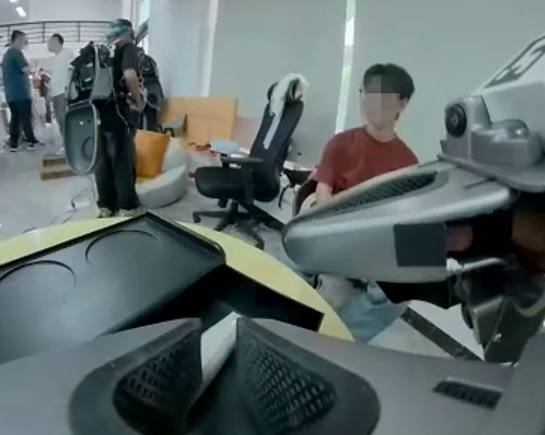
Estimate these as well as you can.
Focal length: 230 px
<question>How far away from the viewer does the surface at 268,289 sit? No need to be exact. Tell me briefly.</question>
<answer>In this image, the depth of the surface at 268,289 is roughly 0.2 m.</answer>
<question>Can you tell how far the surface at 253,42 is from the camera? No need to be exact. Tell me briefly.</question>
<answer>The estimated depth of the surface at 253,42 from the camera is 2.1 m.</answer>
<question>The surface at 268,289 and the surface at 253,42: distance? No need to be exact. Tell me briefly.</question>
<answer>The surface at 253,42 lies at a distance from the surface at 268,289 of about 2.6 m.</answer>
